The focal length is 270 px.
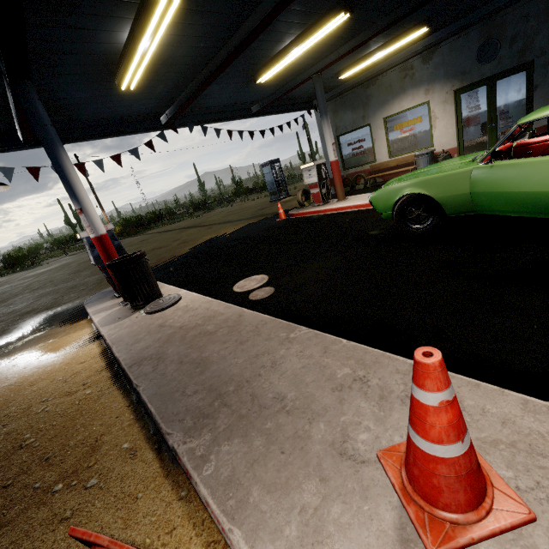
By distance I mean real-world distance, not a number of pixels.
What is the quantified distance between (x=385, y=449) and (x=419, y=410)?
51cm

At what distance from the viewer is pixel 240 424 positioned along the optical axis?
1839 mm

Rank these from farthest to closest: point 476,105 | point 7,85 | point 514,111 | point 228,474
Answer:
1. point 476,105
2. point 514,111
3. point 7,85
4. point 228,474

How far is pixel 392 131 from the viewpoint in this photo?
11.0 meters

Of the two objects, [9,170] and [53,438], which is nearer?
[53,438]

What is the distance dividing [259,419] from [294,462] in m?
0.41

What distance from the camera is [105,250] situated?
5.08m

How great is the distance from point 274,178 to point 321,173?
991 cm

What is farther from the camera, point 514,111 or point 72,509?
point 514,111

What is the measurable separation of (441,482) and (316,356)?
125 centimetres

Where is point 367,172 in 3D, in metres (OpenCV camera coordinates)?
(4.22, -4.61, 12.44)

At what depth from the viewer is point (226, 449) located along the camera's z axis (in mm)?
1686

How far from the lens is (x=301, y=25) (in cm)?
566

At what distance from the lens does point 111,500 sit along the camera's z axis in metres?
1.78

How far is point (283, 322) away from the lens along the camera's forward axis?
2.92 meters

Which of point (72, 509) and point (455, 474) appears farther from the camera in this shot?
point (72, 509)

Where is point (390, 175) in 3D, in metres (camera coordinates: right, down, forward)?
(4.97, -4.24, 11.73)

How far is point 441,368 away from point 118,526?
1.99m

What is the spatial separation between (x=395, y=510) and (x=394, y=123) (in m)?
12.6

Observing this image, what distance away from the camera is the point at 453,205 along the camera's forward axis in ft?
13.6

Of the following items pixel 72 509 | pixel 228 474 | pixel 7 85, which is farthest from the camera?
pixel 7 85

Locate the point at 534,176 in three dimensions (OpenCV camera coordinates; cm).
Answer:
(292, -110, 308)

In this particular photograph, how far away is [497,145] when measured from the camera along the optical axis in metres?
3.63
